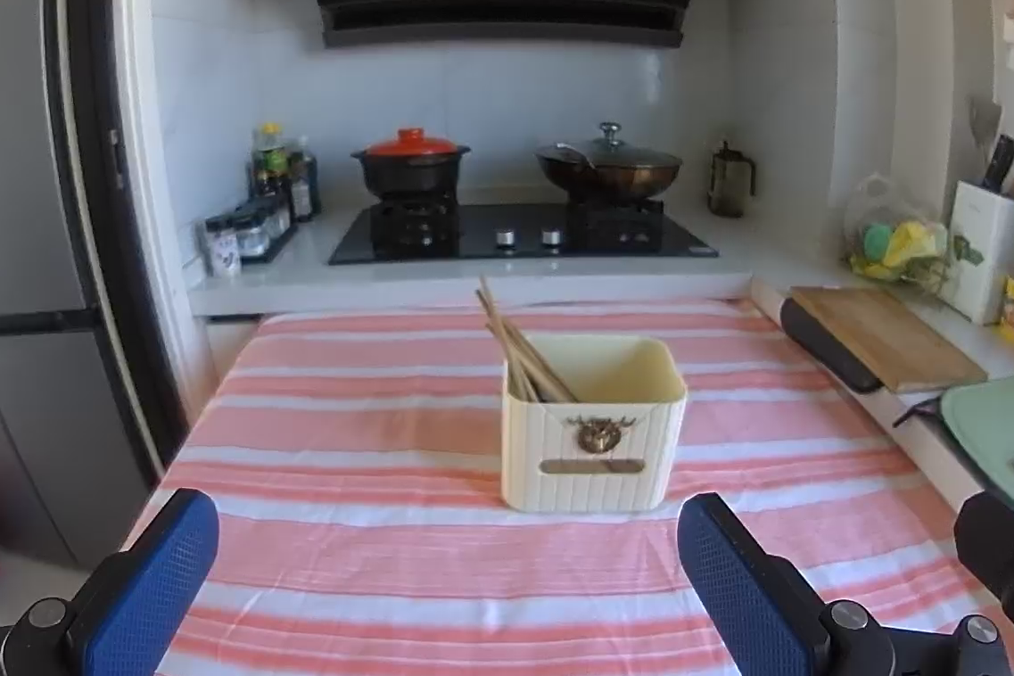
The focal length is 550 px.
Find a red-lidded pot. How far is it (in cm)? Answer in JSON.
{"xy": [407, 165], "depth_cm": 105.8}
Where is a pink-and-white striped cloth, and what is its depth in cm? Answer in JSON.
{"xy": [387, 636], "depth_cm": 37.9}
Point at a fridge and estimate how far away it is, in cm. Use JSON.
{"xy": [26, 394], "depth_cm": 96.7}
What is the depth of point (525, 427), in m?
0.458
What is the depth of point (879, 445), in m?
0.516
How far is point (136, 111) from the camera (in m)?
0.719
